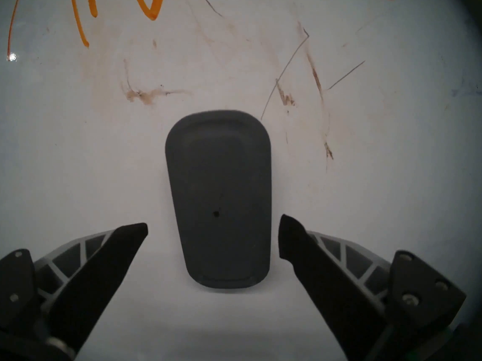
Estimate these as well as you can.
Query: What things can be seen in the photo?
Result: There is a dark grey tapered object, two black gripper fingers, and a white surface with orange marks, brown smudges and thin dark lines.
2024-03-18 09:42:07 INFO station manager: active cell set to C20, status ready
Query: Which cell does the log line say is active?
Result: The active cell is C20.
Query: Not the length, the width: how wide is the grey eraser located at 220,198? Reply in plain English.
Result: 59 mm wide.
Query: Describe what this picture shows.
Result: A dark grey, rounded, tapered object sits on a marked and smudged white surface between the two black fingers of a gripper.
